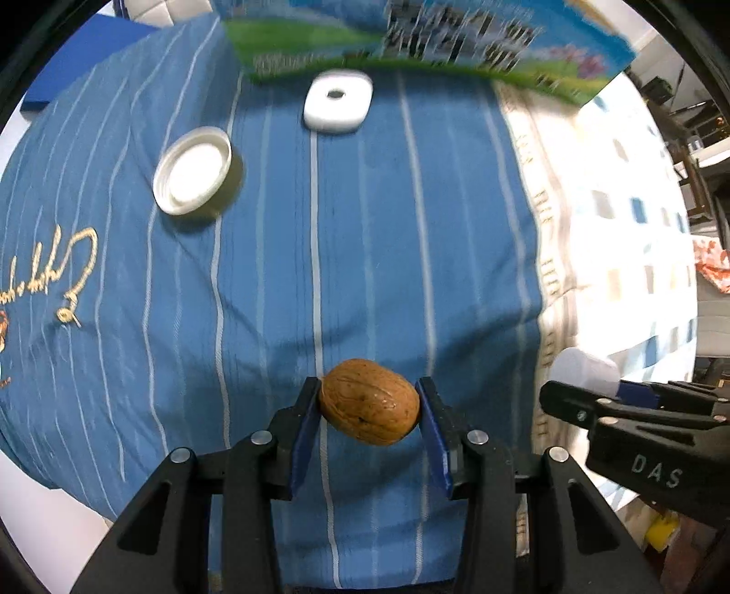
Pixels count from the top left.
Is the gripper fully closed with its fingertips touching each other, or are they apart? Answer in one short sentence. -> The fingertips are apart, so the gripper is partly open.
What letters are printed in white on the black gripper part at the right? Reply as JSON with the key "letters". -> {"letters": "DAS"}
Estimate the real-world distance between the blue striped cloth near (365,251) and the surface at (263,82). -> Taking depth into account, the blue striped cloth near (365,251) and the surface at (263,82) are 14.5 cm apart.
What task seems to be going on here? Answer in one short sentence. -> The gripper seems to be picking up or moving a nut over a cloth-covered surface.
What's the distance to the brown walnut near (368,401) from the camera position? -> The photo places the brown walnut near (368,401) at a depth of 9.0 cm.
